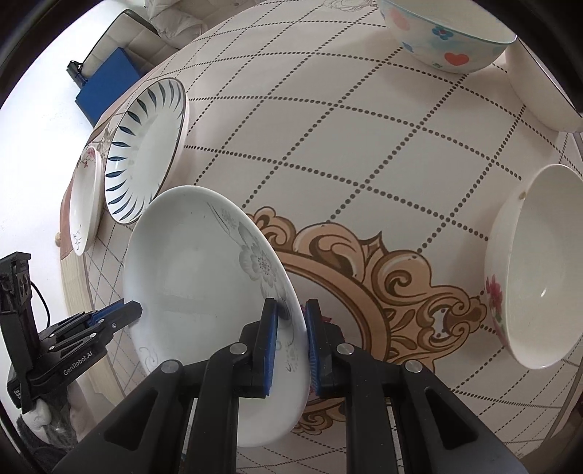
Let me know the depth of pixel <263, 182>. Approximately 167 mm.
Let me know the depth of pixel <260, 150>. Approximately 167 mm.
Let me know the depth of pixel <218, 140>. Approximately 182 mm.
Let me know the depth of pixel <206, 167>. Approximately 187 mm.
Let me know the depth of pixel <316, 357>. Approximately 76 mm.
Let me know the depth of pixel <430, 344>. Approximately 126 mm.
